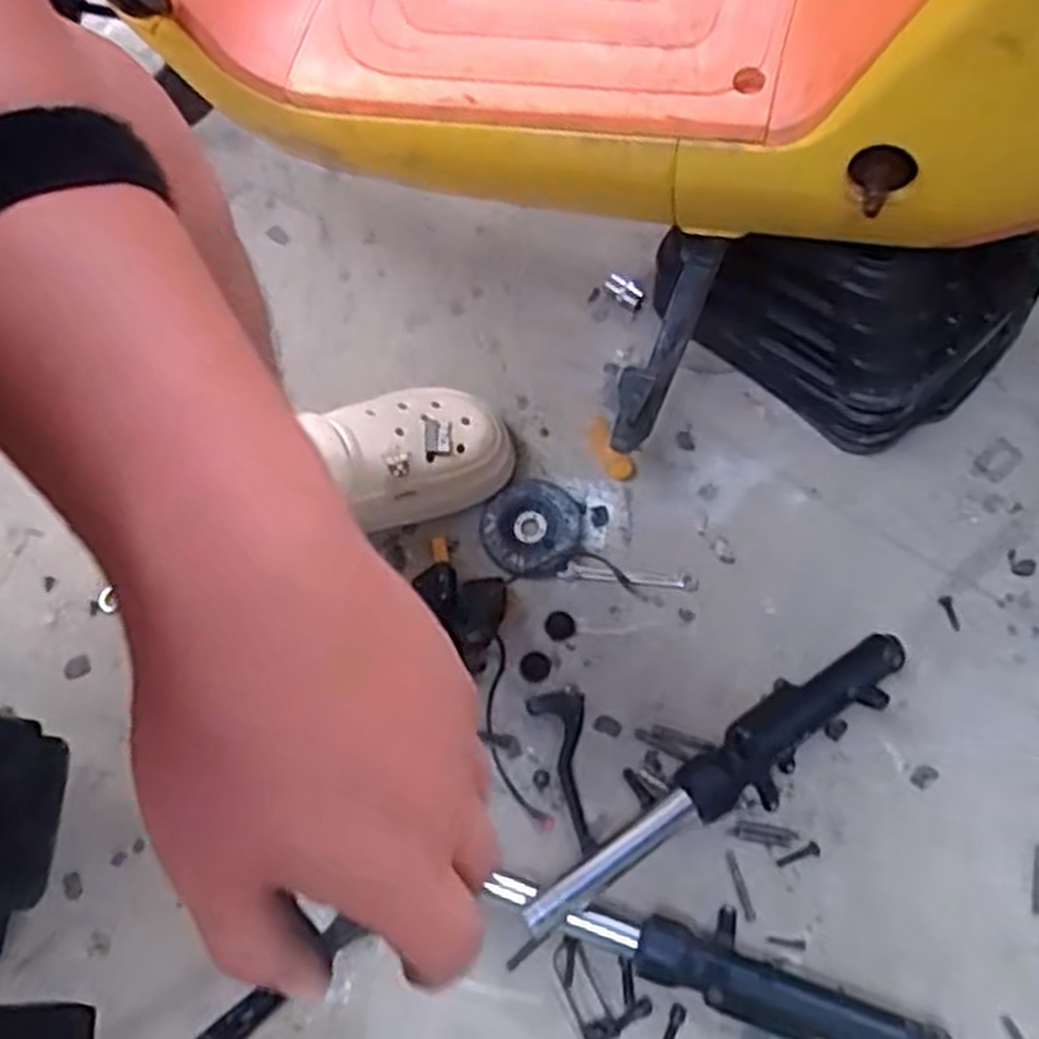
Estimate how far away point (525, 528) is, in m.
0.77
